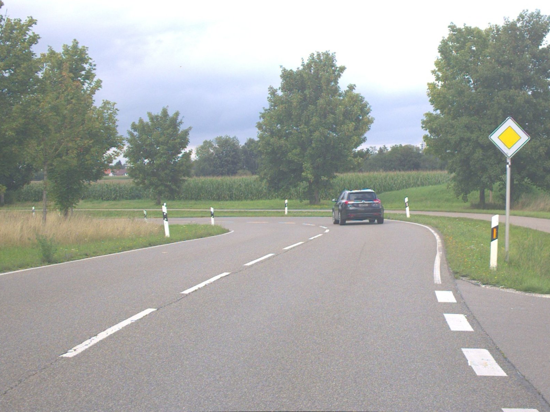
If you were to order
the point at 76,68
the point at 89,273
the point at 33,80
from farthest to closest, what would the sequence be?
the point at 76,68 → the point at 33,80 → the point at 89,273

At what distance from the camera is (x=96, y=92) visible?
47839mm

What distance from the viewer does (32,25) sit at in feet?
112

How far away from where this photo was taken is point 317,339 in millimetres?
11418

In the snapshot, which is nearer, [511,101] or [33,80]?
[33,80]

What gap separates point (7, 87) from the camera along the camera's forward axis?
1298 inches

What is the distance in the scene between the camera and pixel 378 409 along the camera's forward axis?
804 cm

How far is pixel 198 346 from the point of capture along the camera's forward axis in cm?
1085

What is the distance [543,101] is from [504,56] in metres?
3.30

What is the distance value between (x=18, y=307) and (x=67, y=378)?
511cm

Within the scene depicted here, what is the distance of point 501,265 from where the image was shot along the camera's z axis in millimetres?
20693

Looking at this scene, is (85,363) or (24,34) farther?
(24,34)

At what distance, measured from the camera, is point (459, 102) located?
225ft

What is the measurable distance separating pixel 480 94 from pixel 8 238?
138 feet

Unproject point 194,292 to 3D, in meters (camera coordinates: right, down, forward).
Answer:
(-1.09, 1.17, 16.04)

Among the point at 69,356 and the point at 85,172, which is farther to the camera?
the point at 85,172

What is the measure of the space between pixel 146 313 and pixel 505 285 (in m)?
7.21

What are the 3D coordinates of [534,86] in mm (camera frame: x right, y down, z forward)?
(14595, -6678, 65992)

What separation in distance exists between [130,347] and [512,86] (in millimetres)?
56846

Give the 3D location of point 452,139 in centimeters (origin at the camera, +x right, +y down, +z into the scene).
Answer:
(1031, -385, 6839)

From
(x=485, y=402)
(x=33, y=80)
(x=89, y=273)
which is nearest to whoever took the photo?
(x=485, y=402)

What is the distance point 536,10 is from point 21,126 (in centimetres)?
4052

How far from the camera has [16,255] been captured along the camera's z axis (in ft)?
79.5
